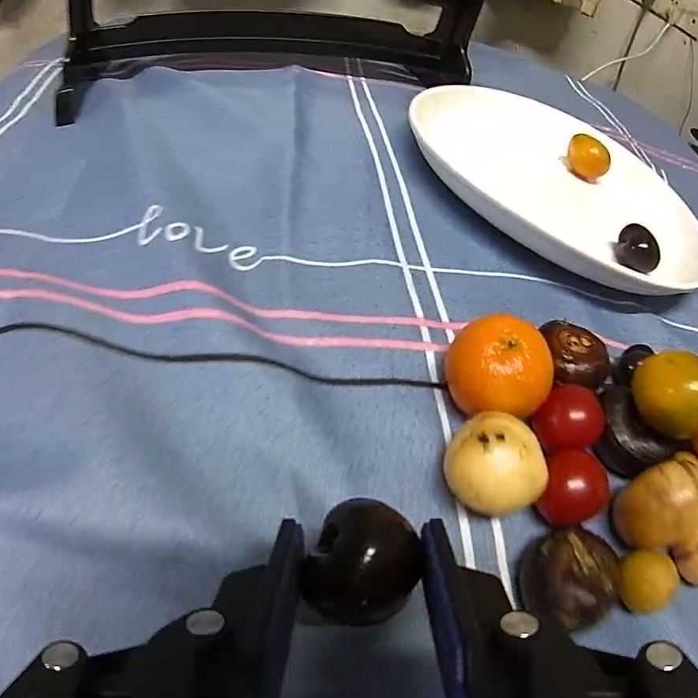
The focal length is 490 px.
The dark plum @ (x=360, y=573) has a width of 2.5 centimetres.
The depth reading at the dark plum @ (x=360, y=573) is 10.3 centimetres.
